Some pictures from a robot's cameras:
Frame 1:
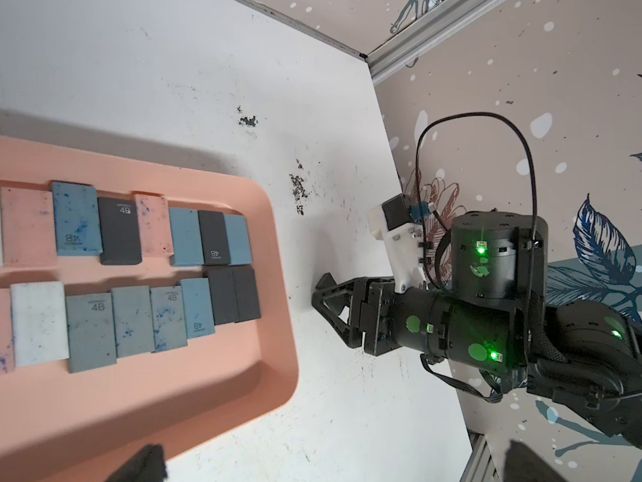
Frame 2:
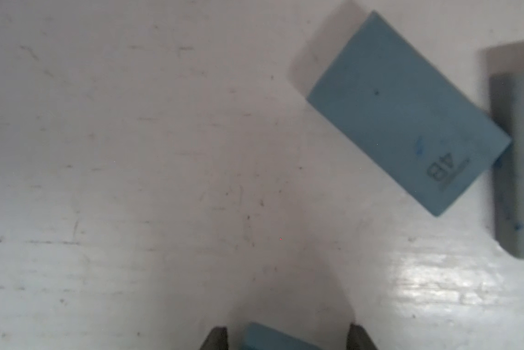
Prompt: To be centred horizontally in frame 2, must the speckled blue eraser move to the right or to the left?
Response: left

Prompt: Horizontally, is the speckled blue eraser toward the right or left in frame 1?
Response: left

